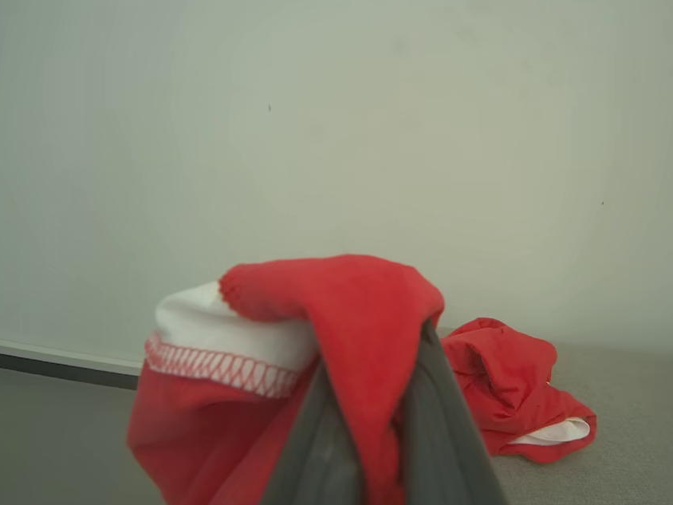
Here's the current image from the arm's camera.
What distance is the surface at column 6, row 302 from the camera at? About 83 cm.
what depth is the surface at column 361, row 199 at It's roughly 64 cm from the lens.
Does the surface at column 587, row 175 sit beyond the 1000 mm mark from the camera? no
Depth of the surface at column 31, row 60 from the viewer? About 66 cm from the camera.
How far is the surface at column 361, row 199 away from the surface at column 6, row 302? Straight line: 73 cm.
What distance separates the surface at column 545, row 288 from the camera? Roughly 64 cm from the viewpoint.
